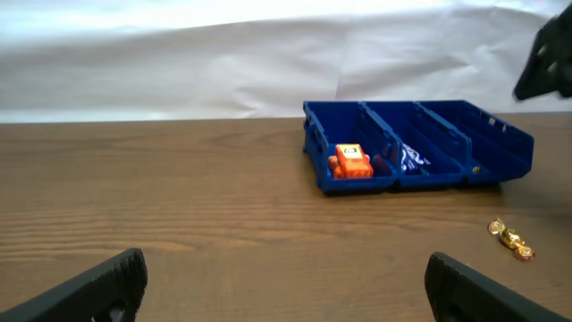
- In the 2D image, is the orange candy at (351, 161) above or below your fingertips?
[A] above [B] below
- A
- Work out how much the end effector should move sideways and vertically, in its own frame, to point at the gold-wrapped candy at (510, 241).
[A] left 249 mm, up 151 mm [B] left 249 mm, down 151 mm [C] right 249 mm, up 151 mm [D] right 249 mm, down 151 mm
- D
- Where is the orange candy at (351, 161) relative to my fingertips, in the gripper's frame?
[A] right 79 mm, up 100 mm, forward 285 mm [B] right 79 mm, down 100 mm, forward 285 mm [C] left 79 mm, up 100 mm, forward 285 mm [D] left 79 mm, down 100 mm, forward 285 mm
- B
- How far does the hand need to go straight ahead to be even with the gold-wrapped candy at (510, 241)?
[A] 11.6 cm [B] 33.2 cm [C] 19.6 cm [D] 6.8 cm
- C
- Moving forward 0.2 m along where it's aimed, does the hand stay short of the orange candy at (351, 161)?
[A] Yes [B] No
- A
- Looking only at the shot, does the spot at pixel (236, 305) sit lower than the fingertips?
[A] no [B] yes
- B
